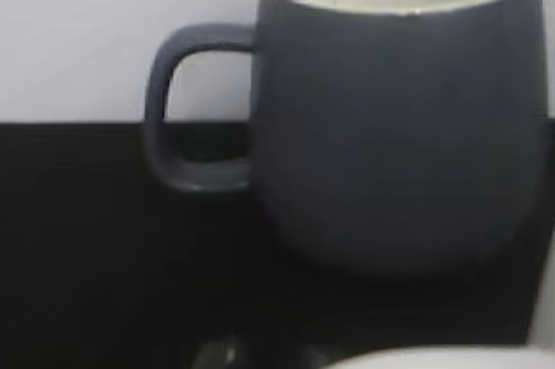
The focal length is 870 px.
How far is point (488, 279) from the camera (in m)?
0.249
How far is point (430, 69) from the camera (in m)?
0.220
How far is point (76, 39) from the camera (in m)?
0.354
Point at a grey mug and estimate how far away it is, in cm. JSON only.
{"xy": [395, 43], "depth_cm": 21.9}
